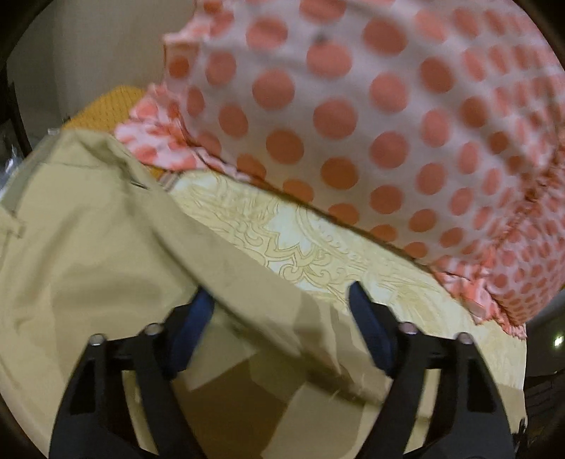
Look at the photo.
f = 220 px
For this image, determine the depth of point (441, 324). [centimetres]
17.3 cm
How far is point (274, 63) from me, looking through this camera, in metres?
0.108 m
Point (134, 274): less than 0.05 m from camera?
No
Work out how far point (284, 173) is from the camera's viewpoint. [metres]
0.165 m
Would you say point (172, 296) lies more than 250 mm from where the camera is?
No
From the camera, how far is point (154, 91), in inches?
6.9 in
